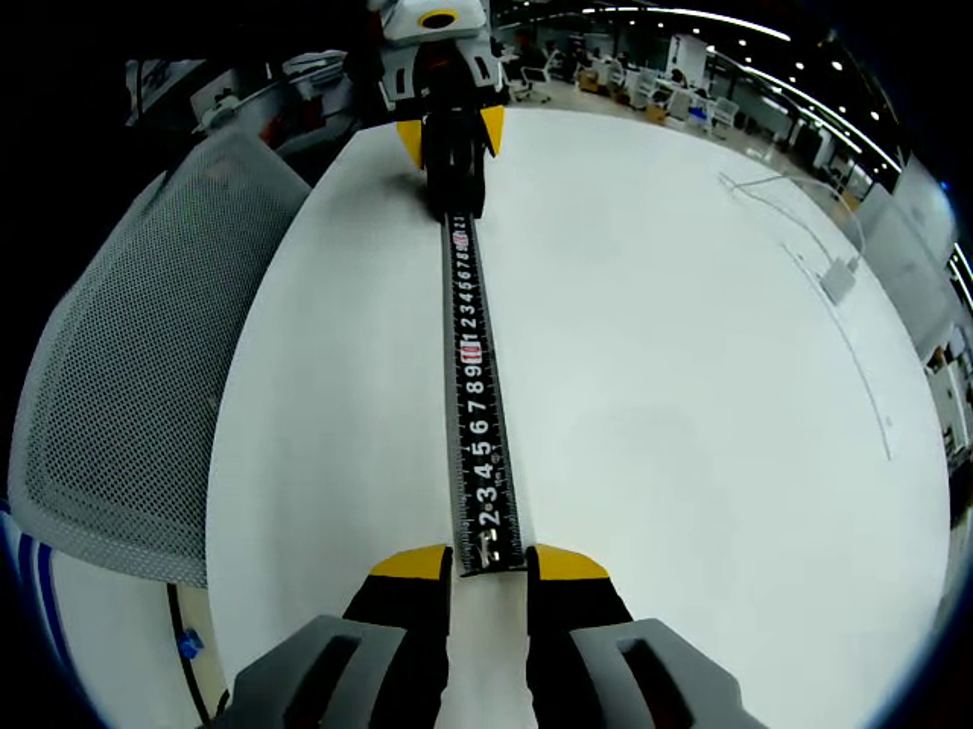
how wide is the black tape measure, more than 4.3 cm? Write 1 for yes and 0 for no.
0
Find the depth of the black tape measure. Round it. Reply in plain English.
Its depth is about 13 cm.
